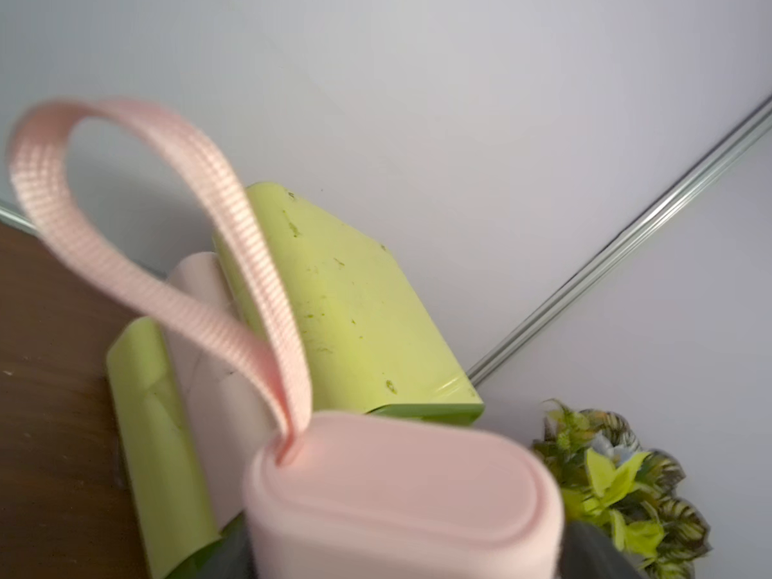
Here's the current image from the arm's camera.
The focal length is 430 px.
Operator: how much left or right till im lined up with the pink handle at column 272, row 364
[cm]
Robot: About 2.3 cm left, I think.
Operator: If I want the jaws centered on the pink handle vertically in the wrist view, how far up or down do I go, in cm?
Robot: Move 4.3 cm up.
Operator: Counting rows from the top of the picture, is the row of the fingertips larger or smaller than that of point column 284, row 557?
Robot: The row number is smaller for the fingertips.
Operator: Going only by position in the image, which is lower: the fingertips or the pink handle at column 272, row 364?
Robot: In the image, the fingertips appear lower than the pink handle at column 272, row 364.
